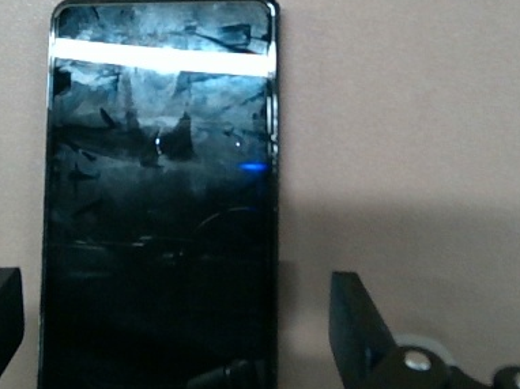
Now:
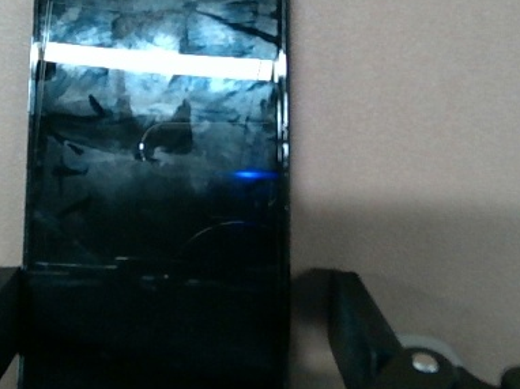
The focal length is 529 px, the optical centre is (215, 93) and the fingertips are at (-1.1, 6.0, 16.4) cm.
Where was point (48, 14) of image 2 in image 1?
[63, 36]
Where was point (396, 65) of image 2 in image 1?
[375, 81]
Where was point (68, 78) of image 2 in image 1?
[82, 93]
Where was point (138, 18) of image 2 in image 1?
[144, 40]
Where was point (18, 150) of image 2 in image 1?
[36, 156]
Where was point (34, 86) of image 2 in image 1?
[51, 100]
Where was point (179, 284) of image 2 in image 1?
[183, 278]
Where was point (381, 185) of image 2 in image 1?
[362, 189]
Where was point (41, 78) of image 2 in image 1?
[57, 93]
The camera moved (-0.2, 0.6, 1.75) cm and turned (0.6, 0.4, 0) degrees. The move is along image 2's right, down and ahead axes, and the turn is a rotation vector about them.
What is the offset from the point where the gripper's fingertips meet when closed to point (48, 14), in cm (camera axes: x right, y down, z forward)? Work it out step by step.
In image 1: (63, 36)
Lens distortion: small
Corrected for the turn = (63, 36) rotated by (-0.6, -0.4, 0) degrees = (59, 41)
Shift in y = 41 - 14 = 27 px
Pixels from centre = 41 - 93 = -52 px
Depth = (focal length * move down - pixels from centre * move ahead) / shift = (529 * 0.6 - (-52) * 1.75) / 27 = (317.4 - (-91)) / 27 = 408.4 / 27 = 15.1 cm
Right of the camera = (x - centre x) * depth / focal length = (48 - 215) * 15.1 / 529 = -4.8 cm
Down from the camera = (y - centre y) * depth / focal length = (14 - 93) * 15.1 / 529 = -2.3 cm
Offset = (right, down, depth) - fingertips = (-4.8, -2.3, 15.1) - (-1.1, 6.0, 16.4) = (-3.7, -8.3, -1.3) cm
Between the fingers? no
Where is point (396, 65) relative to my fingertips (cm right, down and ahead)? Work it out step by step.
In image 1: (375, 81)
Lens distortion: small
Corrected for the turn = (375, 81) rotated by (-0.6, -0.4, 0) degrees = (371, 87)
Shift in x = 371 - 396 = -25 px
Pixels from centre = 371 - 215 = 156 px
Depth = (focal length * move right - pixels from centre * move ahead) / shift = (529 * (-0.2) - 156 * 1.75) / (-25) = (-105.8 - 273) / (-25) = -378.8 / (-25) = 15.2 cm
Right of the camera = (x - centre x) * depth / focal length = (396 - 215) * 15.2 / 529 = 5.2 cm
Down from the camera = (y - centre y) * depth / focal length = (65 - 93) * 15.2 / 529 = -0.8 cm
Offset = (right, down, depth) - fingertips = (5.2, -0.8, 15.2) - (-1.1, 6.0, 16.4) = (6.3, -6.8, -1.2) cm
Between the fingers? no
